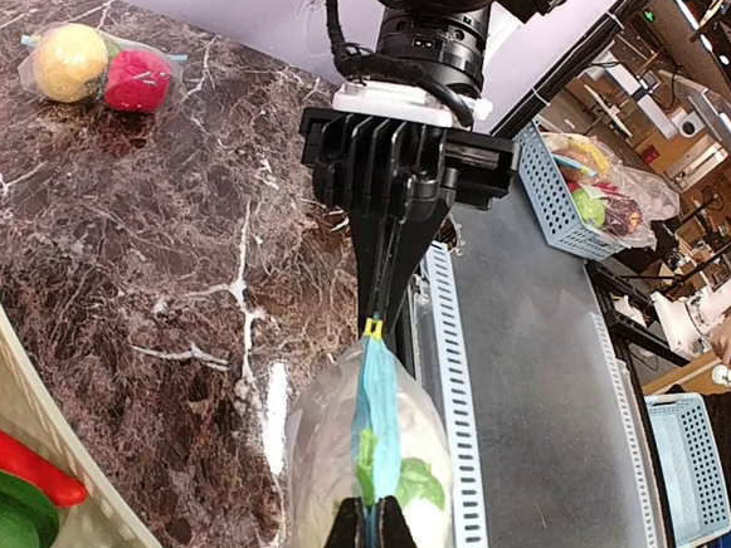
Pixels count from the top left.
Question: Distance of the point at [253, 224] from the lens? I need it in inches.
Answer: Roughly 15.0 inches.

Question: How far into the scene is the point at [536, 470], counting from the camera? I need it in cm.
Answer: Roughly 39.5 centimetres.

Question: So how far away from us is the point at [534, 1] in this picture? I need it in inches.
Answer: Roughly 7.7 inches.

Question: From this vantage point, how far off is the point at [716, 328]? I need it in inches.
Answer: Roughly 28.8 inches.

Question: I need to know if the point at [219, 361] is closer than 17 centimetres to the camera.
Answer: No.

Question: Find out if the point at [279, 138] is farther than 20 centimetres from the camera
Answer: Yes.

